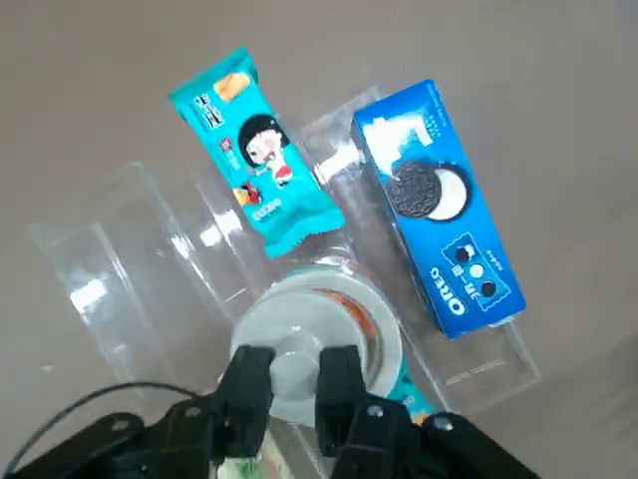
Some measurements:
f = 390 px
### What's the range from the camera to pixel (537,435) in inches?
14.1 in

### The lid @ (289,335) — depth in inches?
5.8 in

### Estimate the distance between the camera and the stand @ (124,270). (Unit: inches)
14.4 in

### Is pixel (321,355) located more distant from the camera compared to pixel (128,21)? Reply YES or NO.
NO

